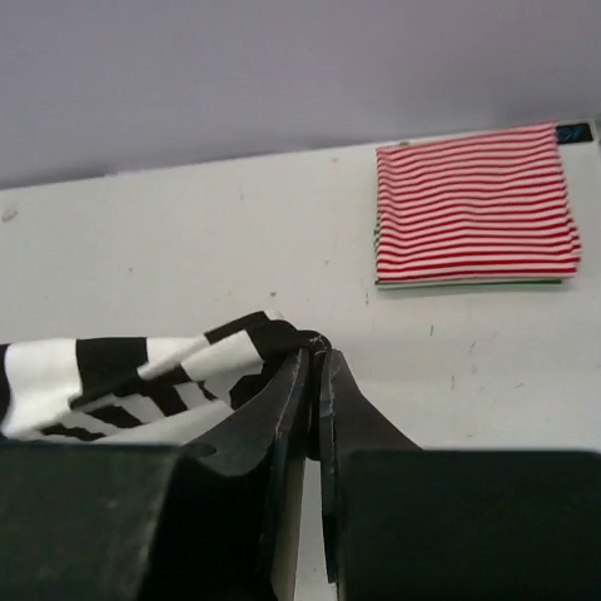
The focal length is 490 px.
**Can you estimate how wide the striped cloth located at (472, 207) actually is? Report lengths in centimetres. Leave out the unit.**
19.3

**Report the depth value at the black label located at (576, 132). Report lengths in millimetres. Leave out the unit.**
593

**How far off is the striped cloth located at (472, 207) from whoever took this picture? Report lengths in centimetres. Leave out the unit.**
51.6

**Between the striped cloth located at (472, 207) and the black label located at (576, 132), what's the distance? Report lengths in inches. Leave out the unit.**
7.9

